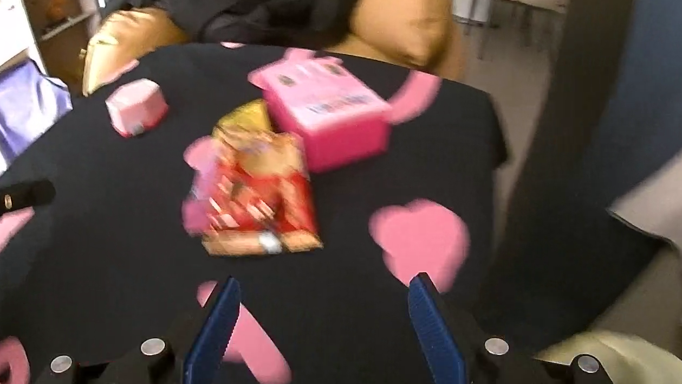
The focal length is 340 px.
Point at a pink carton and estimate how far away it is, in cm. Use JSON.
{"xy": [315, 100], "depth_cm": 26.0}
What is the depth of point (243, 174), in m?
0.221
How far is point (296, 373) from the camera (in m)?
0.161
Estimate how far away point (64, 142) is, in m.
0.313
